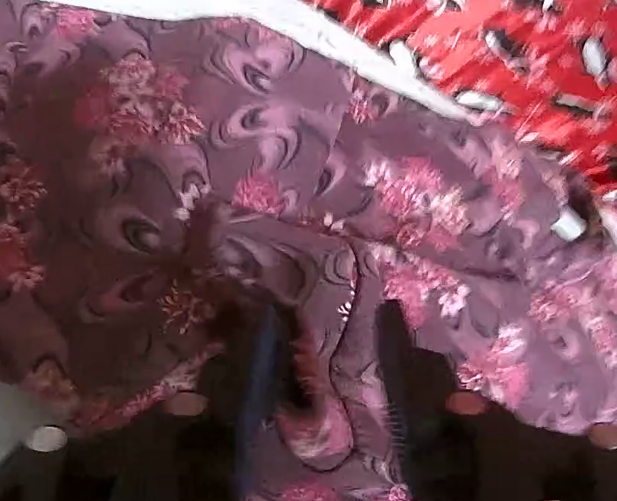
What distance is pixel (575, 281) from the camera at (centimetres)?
27.5 cm.
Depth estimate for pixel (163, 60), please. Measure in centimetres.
19.7 cm.
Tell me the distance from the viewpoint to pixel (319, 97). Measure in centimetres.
22.1 cm.
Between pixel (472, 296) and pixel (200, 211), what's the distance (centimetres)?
13.0 cm.
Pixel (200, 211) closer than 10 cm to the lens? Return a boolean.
False
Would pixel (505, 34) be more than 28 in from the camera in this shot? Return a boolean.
False
